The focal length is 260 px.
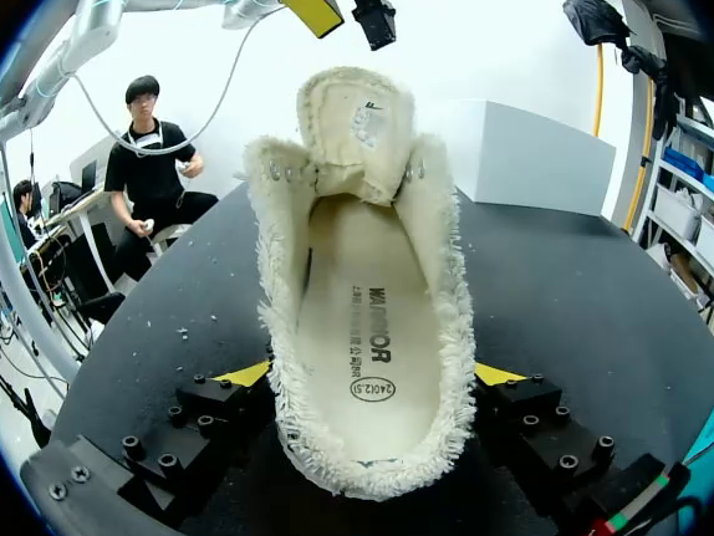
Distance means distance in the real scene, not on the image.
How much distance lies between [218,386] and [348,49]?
1587 millimetres

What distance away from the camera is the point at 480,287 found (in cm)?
17.7

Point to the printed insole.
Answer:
(372,338)

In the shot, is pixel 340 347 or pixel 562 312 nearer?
pixel 340 347

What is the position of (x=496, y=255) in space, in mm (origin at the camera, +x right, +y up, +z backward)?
(126, 12, -213)

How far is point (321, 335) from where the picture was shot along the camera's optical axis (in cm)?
11.6

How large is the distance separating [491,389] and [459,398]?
0.012 metres

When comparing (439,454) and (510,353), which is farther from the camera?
(510,353)

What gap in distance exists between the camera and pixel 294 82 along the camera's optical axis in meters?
1.190

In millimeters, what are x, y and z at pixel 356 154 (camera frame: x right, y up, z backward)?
(-1, 72, -156)

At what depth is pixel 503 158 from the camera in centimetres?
28.6

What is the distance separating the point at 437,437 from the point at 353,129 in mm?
162

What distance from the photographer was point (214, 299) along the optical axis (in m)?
0.171

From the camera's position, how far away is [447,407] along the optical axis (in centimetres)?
7.1

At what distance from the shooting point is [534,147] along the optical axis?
27.1cm

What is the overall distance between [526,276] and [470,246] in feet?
0.198

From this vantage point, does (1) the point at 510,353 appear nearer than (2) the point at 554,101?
Yes

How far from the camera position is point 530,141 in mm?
267
